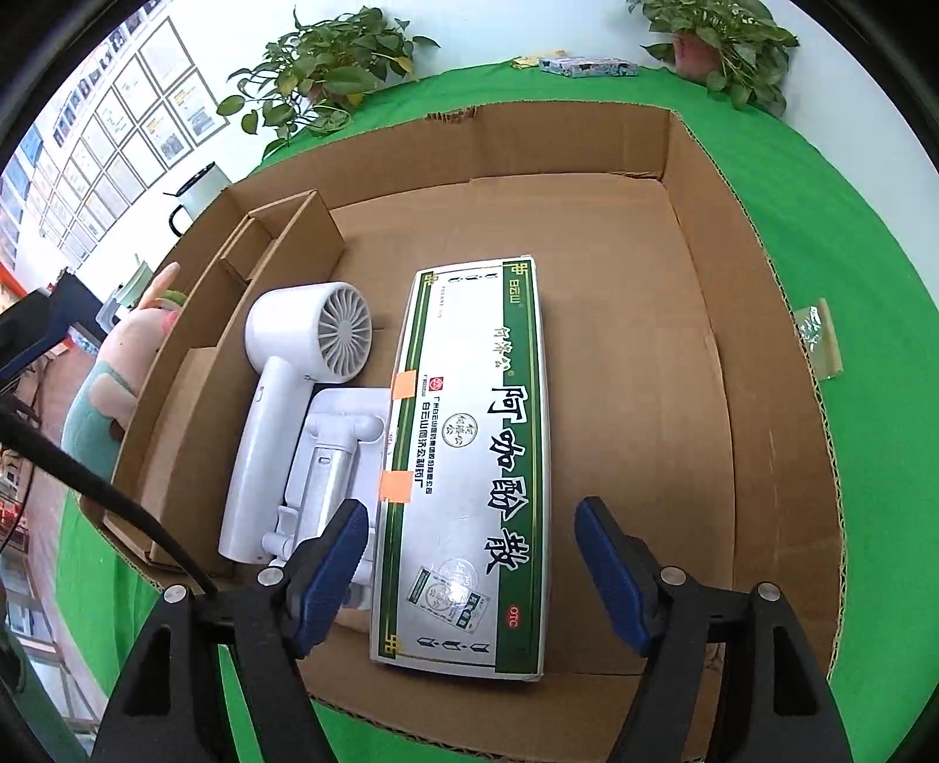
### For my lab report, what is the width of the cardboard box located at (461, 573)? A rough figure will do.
That'd be about 6 centimeters.

